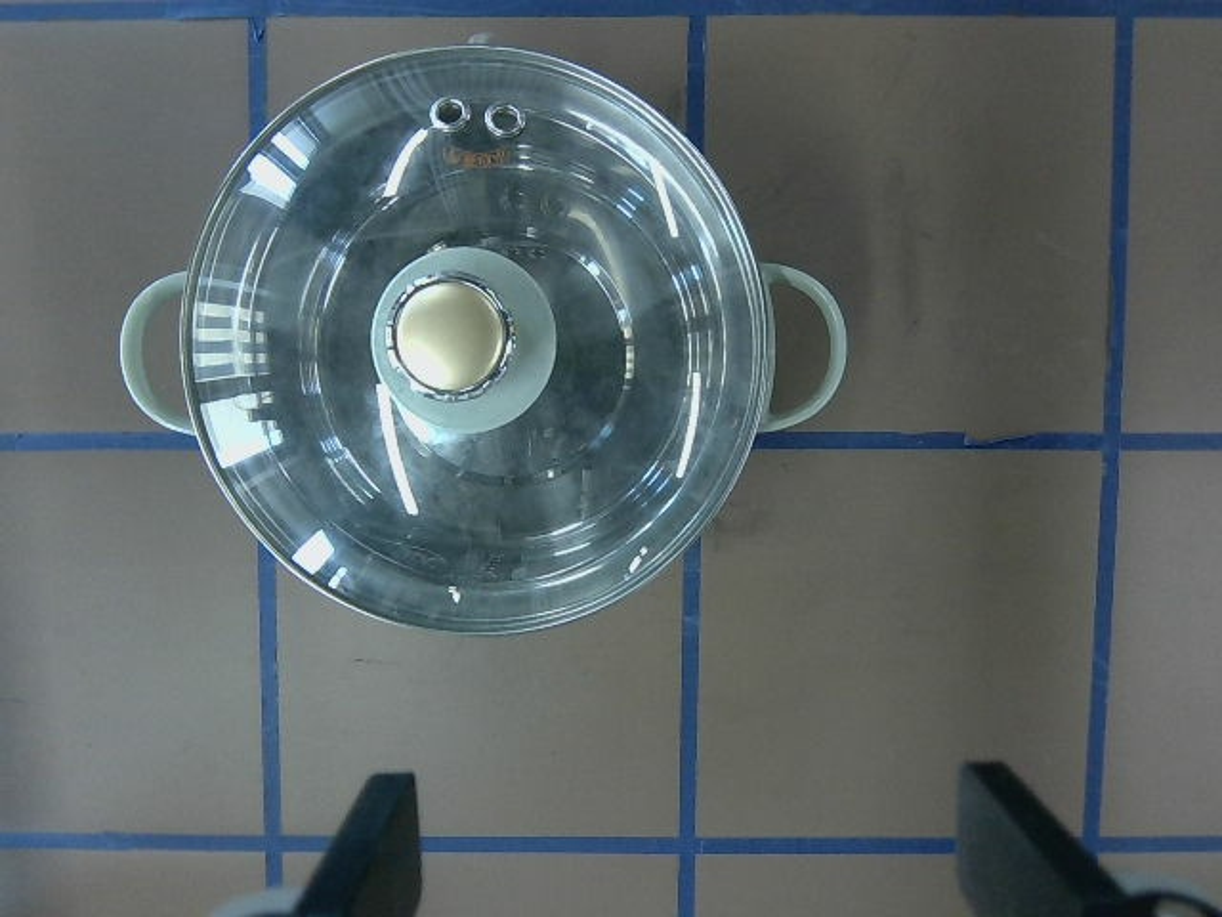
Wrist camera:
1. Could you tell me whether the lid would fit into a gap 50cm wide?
yes
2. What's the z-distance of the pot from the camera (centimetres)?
It's 36.6cm away.
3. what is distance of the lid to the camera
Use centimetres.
That's 43.2cm.
